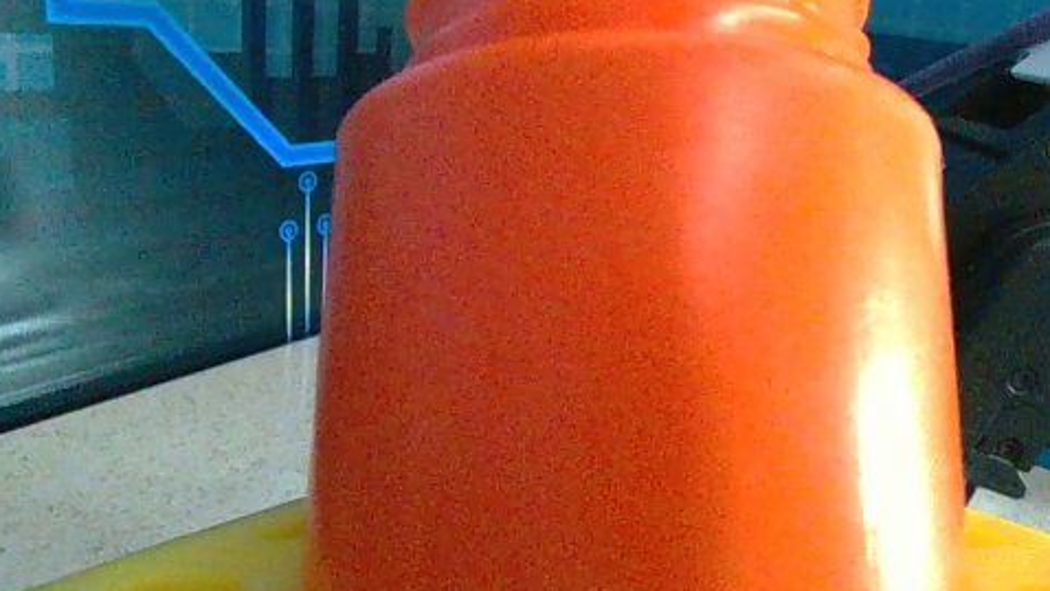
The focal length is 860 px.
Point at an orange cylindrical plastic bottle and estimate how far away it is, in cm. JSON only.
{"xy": [640, 484], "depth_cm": 5.1}
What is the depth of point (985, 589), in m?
0.07
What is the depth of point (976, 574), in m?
0.07
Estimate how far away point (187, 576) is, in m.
0.07
